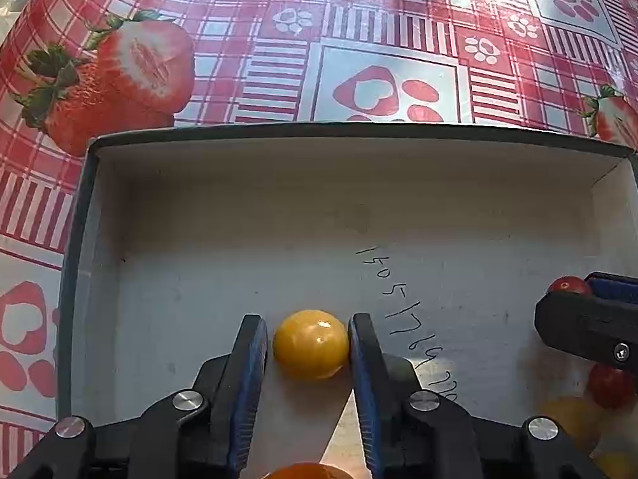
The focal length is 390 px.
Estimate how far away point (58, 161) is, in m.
0.14
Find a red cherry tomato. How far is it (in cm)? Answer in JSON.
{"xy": [609, 386], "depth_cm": 10.6}
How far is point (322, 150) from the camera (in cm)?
12.5
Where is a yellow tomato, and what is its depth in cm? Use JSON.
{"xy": [309, 343], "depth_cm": 11.1}
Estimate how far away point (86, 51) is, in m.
0.15
